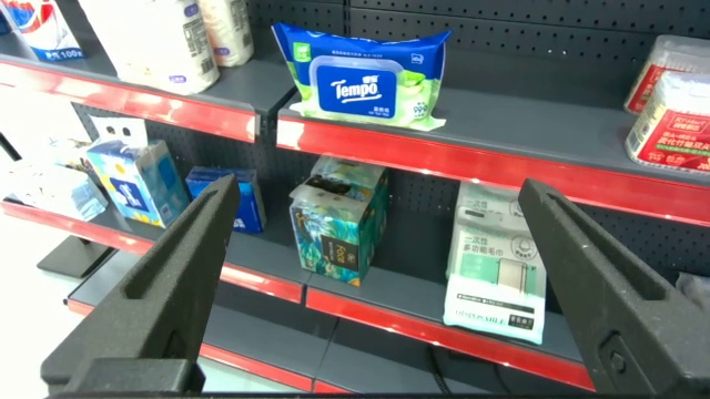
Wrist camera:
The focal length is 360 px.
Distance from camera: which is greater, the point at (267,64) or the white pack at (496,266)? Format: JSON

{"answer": "white pack at (496,266)"}

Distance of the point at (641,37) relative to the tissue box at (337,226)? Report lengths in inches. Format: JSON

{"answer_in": 21.6}

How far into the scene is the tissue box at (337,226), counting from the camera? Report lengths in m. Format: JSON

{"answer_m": 0.631}

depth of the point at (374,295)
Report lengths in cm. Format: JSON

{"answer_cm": 71.7}

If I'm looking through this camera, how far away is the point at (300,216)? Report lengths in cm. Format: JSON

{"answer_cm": 64.7}

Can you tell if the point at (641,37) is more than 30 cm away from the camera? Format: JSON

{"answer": true}

